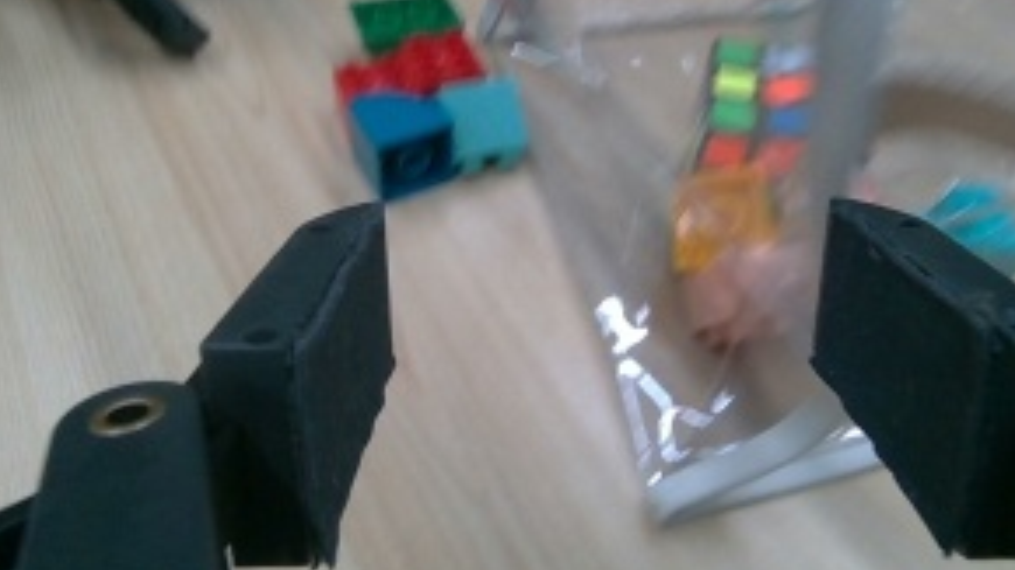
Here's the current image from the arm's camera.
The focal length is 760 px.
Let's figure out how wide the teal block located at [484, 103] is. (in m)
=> Roughly 0.028 metres.
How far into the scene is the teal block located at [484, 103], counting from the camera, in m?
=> Roughly 0.301 metres.
